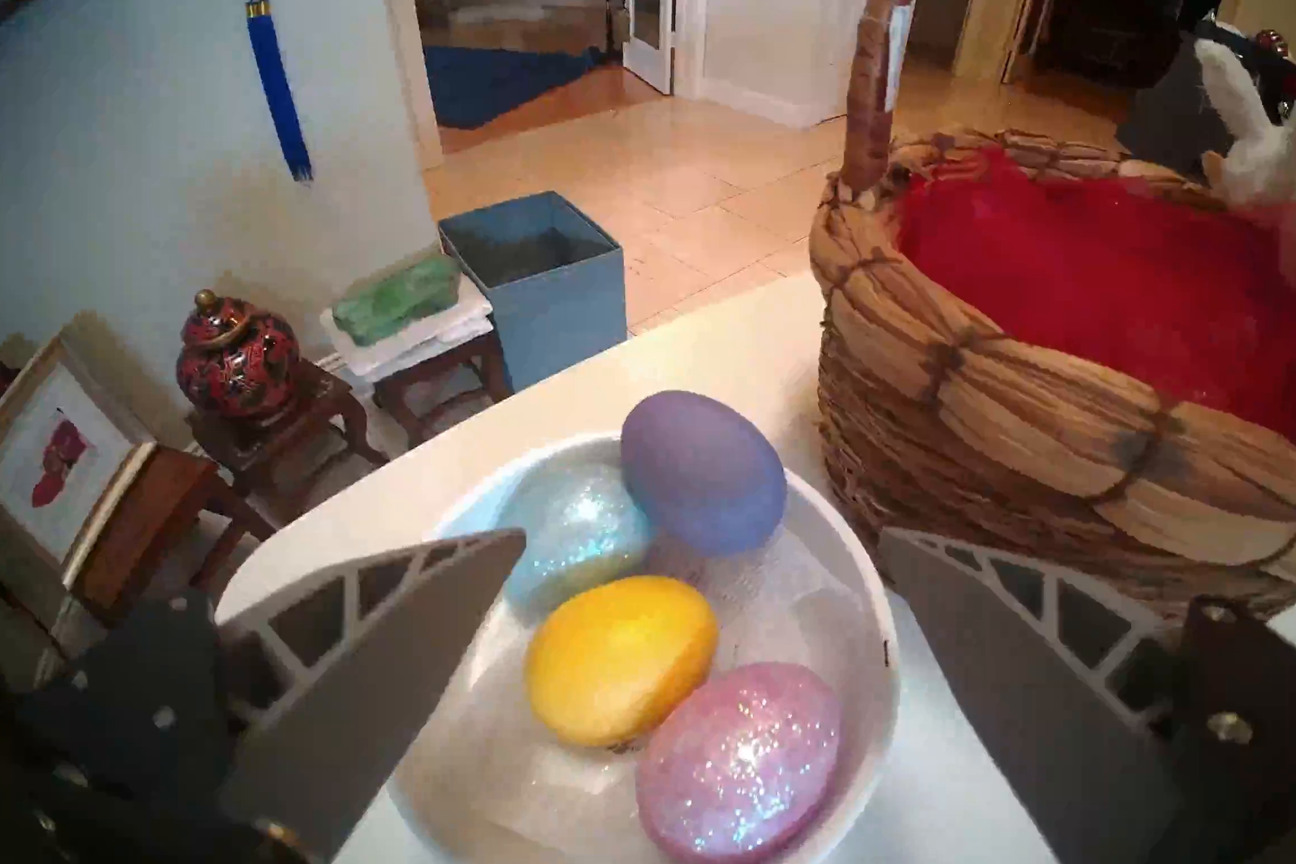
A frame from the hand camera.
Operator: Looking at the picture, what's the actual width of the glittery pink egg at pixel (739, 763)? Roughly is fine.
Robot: 5 cm
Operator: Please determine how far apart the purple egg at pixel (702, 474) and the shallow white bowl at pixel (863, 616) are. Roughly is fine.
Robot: 6 cm
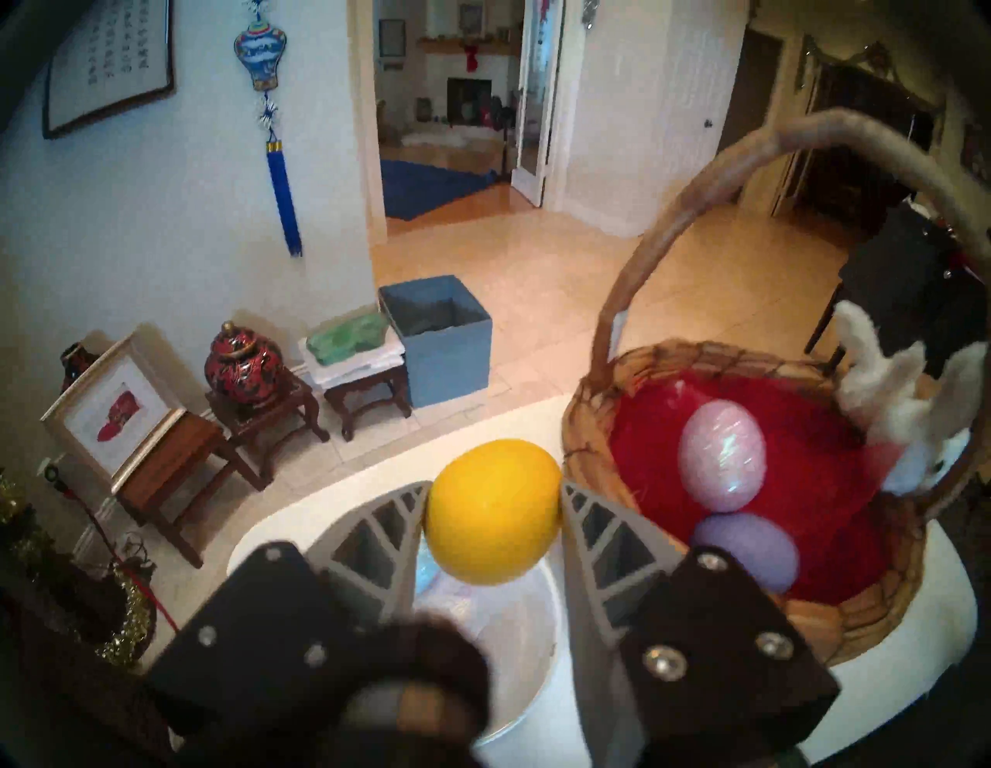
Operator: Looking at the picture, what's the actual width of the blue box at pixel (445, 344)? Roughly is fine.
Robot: 32 cm
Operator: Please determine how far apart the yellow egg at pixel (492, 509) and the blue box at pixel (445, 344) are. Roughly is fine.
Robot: 120 cm
